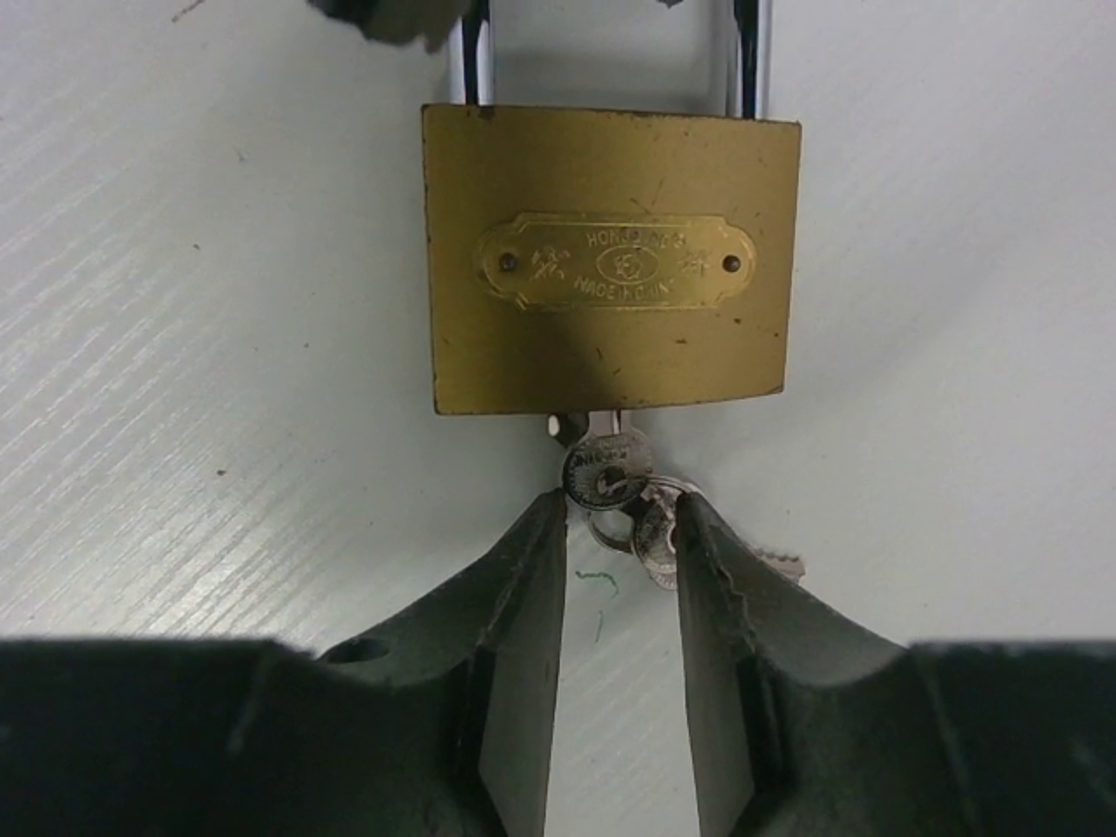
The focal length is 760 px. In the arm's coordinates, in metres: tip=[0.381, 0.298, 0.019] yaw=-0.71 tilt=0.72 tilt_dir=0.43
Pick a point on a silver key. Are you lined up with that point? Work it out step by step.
Silver key: at (595, 471)
Going straight down, the gripper lands at: (616, 503)
Offset right in the image ≈ -0.004 m
Offset up in the image ≈ 0.007 m
Image right, in the arm's axes = (cos(yaw), sin(yaw)) = (cos(-0.71), sin(-0.71)) = (0.758, -0.652)
Image up, in the arm's axes = (-sin(yaw), cos(yaw)) = (0.652, 0.758)
Move = offset right × image right + offset up × image up = -0.004 × (0.758, -0.652) + 0.007 × (0.652, 0.758) = (0.002, 0.008) m
Goal = tip + move = (0.381, 0.298) + (0.002, 0.008) = (0.383, 0.306) m
Length of the move = √(0.002² + 0.008²) = 0.008 m
Lined up (within 0.02 m)? 0.008 < 0.02, so yes
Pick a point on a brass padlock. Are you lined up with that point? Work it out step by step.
Brass padlock: at (611, 262)
Going straight down, the gripper lands at: (616, 503)
Offset right in the image ≈ -0.004 m
Offset up in the image ≈ 0.048 m
Image right, in the arm's axes = (cos(yaw), sin(yaw)) = (cos(-0.71), sin(-0.71)) = (0.758, -0.652)
Image up, in the arm's axes = (-sin(yaw), cos(yaw)) = (0.652, 0.758)
Move = offset right × image right + offset up × image up = -0.004 × (0.758, -0.652) + 0.048 × (0.652, 0.758) = (0.028, 0.039) m
Goal = tip + move = (0.381, 0.298) + (0.028, 0.039) = (0.409, 0.337) m
Length of the move = √(0.028² + 0.039²) = 0.048 m
Lined up (within 0.02 m)? 0.048 ≥ 0.02, so no
